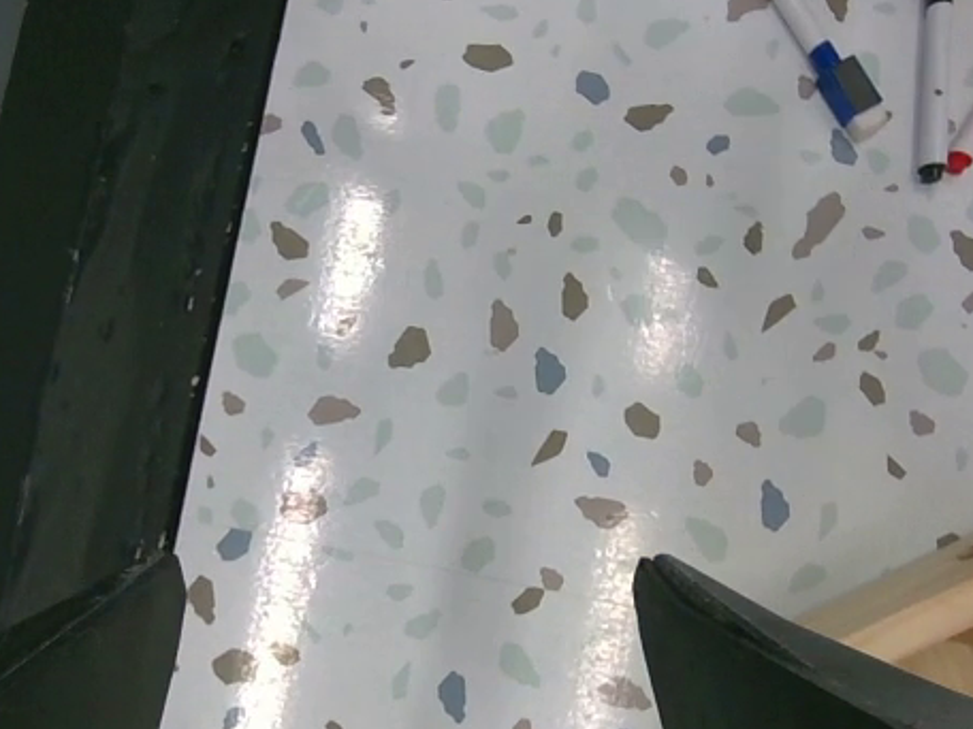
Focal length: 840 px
> gripper pushed 0.5 m where it points... still short of the blue-capped marker located at (852,99)? Reply YES or NO.
NO
> If you want to line up with the blue-capped marker located at (852,99), is it a left or a right move?
My answer: right.
